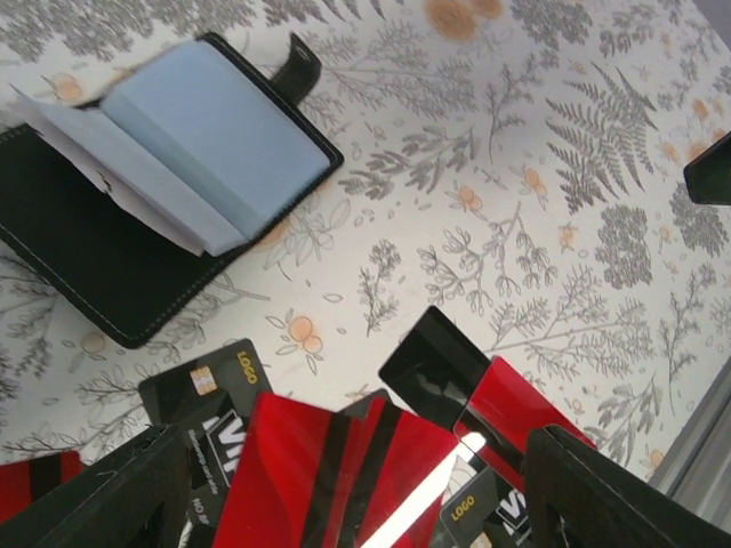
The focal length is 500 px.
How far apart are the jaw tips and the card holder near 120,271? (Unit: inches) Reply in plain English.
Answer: From the end effector fingertips to the card holder it is 6.0 inches.
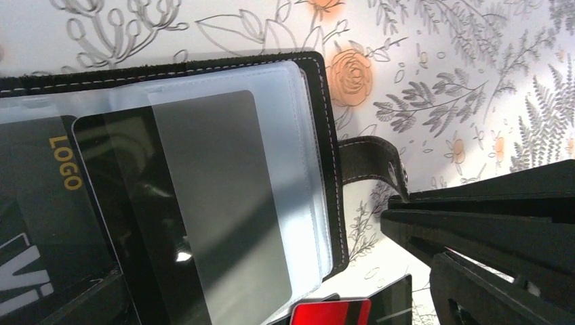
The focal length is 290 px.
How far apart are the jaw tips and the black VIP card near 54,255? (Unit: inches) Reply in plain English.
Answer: From the end effector fingertips to the black VIP card near 54,255 it is 2.8 inches.
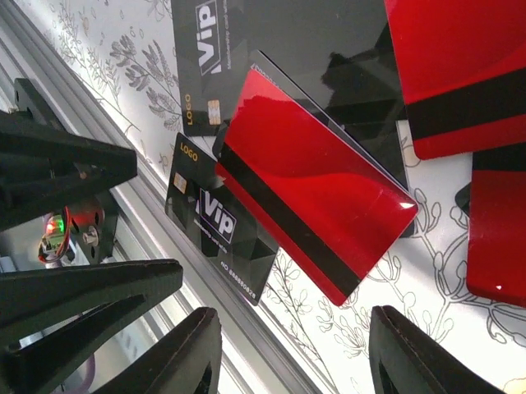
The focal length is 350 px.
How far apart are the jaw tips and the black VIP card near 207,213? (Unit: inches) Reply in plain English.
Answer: From the end effector fingertips to the black VIP card near 207,213 it is 4.1 inches.
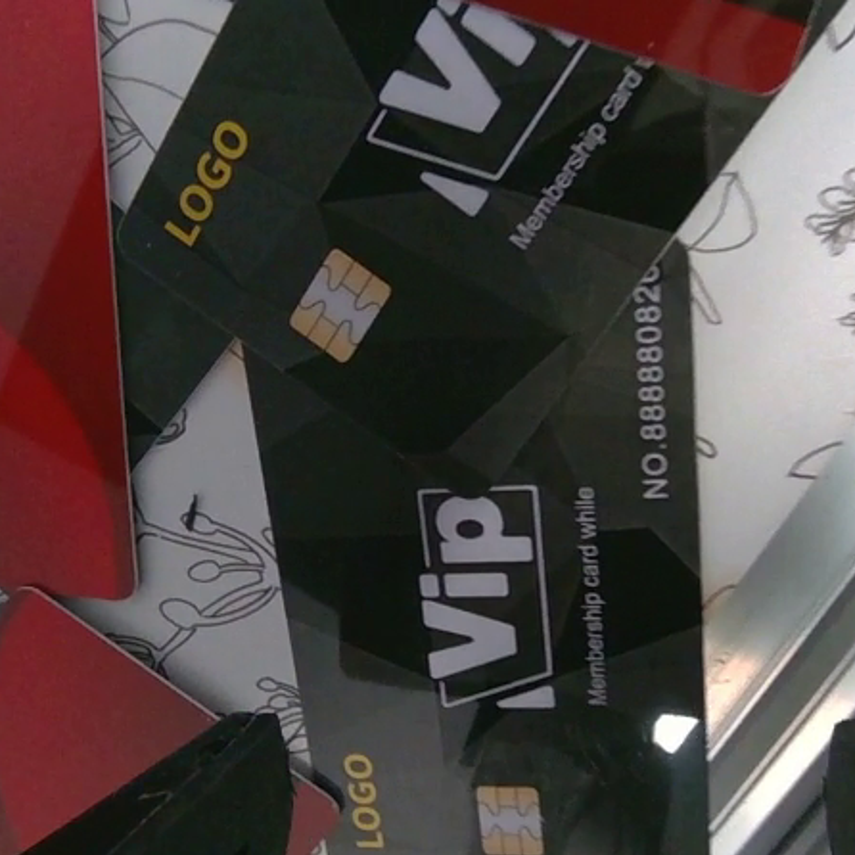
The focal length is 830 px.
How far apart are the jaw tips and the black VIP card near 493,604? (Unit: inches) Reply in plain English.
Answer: From the end effector fingertips to the black VIP card near 493,604 it is 0.8 inches.
